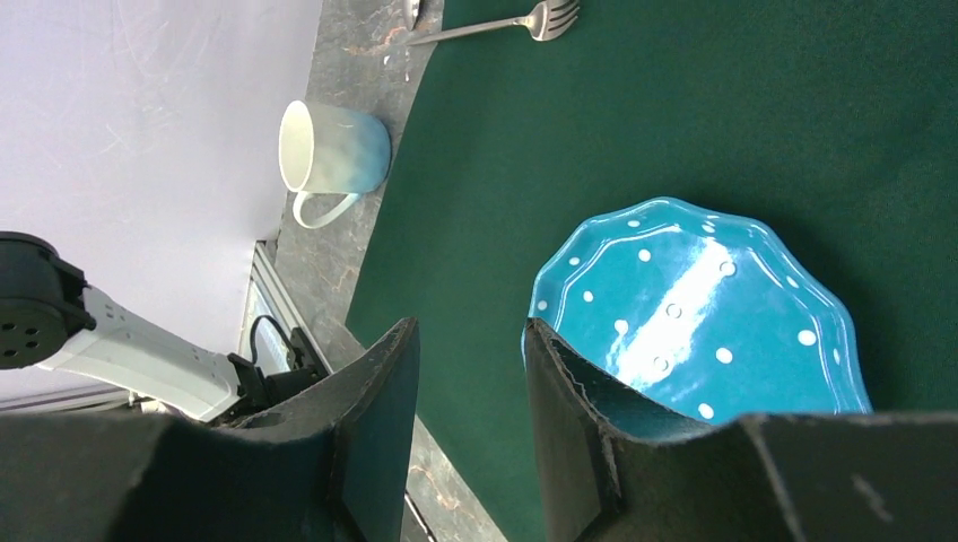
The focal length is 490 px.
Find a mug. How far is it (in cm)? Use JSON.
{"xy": [333, 140], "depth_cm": 46.4}
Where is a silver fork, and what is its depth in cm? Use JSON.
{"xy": [540, 25], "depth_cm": 34.3}
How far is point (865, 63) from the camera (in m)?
0.209
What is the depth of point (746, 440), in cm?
3.3
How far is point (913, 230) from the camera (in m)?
0.204
